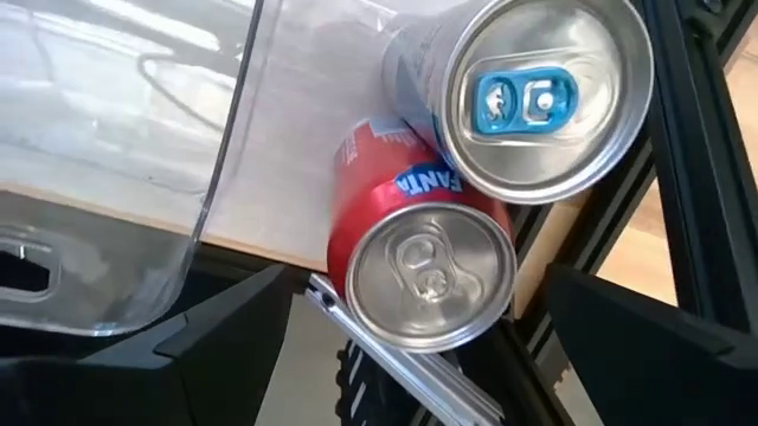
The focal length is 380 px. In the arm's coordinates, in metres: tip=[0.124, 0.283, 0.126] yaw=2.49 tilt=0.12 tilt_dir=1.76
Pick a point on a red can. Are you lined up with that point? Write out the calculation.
Red can: pixel (421, 278)
Spot straight below the gripper: (416, 256)
Error right in the picture ~ 0.001 m
Error up in the picture ~ -0.008 m
Picture right, in the arm's axes = (cos(yaw), sin(yaw)) = (cos(2.49), sin(2.49)) = (-0.795, 0.606)
Picture up, in the arm's axes = (-sin(yaw), cos(yaw)) = (-0.606, -0.795)
Move = error right * picture right + error up * picture up = 0.001 * (-0.795, 0.606) + (-0.008) * (-0.606, -0.795) = (0.004, 0.007) m
New position = tip + move = (0.124, 0.283) + (0.004, 0.007) = (0.128, 0.290) m
Length of the move = sqrt(0.004**2 + 0.007**2) = 0.008 m
Lined up (within 0.02 m)? 0.008 < 0.02, so yes
